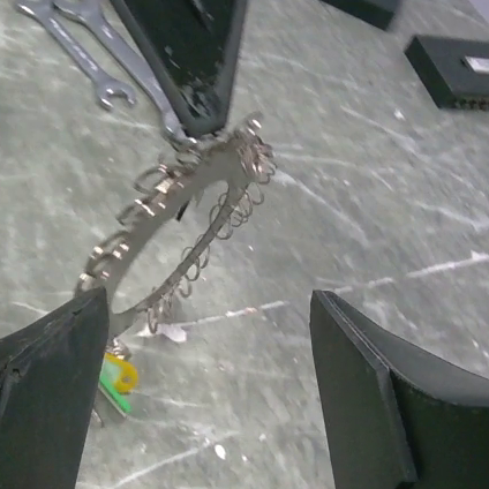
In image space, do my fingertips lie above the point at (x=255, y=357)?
Yes.
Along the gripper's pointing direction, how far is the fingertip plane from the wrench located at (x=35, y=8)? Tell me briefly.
Around 38.8 centimeters forward.
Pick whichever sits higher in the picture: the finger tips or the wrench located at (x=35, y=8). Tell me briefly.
The wrench located at (x=35, y=8) is higher in the picture.
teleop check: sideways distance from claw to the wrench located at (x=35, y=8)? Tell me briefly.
My estimate is 18.0 centimeters to the left.
